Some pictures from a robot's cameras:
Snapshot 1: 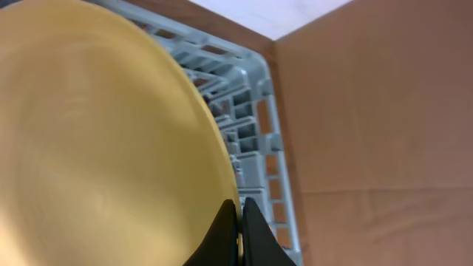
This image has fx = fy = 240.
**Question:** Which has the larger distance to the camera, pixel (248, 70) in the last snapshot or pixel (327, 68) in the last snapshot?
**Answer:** That's pixel (327, 68) in the last snapshot.

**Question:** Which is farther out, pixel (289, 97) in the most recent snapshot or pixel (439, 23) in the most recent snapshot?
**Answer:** Pixel (289, 97) in the most recent snapshot is farther.

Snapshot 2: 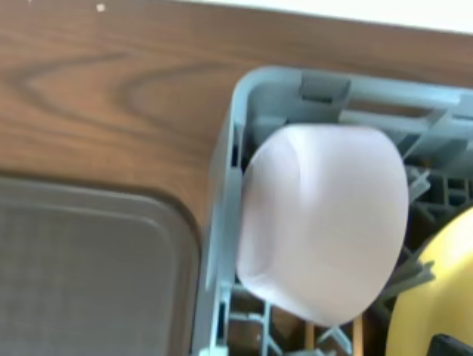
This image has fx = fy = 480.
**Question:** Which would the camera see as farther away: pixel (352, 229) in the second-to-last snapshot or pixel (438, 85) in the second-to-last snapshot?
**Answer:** My answer is pixel (352, 229) in the second-to-last snapshot.

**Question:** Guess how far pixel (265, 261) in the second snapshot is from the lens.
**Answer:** Estimated at 25.2 cm.

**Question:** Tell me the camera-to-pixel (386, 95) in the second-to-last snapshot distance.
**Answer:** 47.3 cm.

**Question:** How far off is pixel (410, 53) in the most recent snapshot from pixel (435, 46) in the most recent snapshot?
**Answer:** ~2.5 cm

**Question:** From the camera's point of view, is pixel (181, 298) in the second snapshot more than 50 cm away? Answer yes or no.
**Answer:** no

